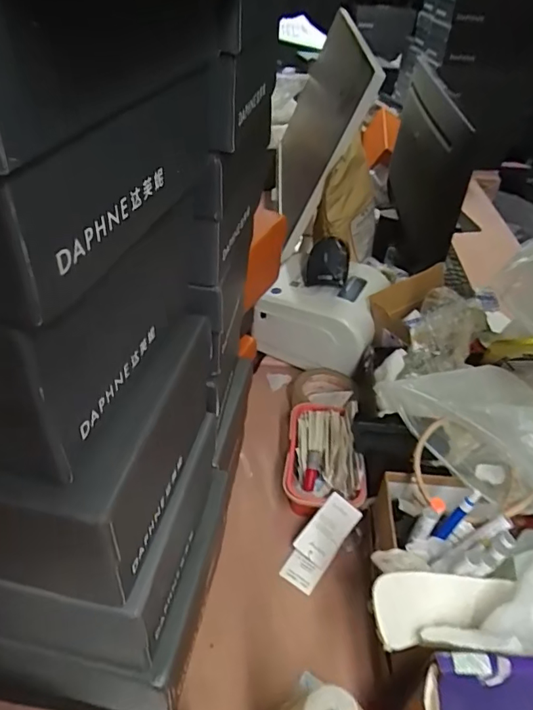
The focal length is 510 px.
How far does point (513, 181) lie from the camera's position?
2.113 metres

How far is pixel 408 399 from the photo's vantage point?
0.592m

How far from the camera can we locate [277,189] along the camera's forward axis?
1161 mm

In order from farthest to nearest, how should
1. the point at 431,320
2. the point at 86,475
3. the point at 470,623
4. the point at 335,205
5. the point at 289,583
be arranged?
1. the point at 335,205
2. the point at 431,320
3. the point at 289,583
4. the point at 470,623
5. the point at 86,475

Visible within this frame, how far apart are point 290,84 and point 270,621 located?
130.7 cm

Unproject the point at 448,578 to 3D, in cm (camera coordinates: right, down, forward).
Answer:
(16.7, 20.4, 46.7)

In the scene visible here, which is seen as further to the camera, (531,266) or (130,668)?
(531,266)

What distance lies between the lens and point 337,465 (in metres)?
0.658

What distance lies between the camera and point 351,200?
0.923m

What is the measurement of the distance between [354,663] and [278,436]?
1.003 ft

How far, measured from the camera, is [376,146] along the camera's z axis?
5.387 feet

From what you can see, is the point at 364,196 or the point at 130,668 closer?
the point at 130,668

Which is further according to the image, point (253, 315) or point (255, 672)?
point (253, 315)

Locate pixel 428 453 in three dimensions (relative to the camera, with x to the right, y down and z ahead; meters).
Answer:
(0.186, 0.113, 0.583)

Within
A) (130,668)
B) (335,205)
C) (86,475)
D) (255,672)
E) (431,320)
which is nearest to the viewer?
(86,475)

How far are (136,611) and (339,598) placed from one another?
356mm

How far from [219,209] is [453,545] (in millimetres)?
409

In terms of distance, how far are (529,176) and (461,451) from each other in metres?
1.929

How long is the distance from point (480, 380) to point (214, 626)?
1.352ft

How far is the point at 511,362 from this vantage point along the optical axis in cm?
67.6

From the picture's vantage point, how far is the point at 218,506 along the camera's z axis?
45.6cm

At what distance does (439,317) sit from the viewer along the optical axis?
2.448ft

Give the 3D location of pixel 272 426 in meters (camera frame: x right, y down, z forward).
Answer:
(0.009, 0.106, 0.760)
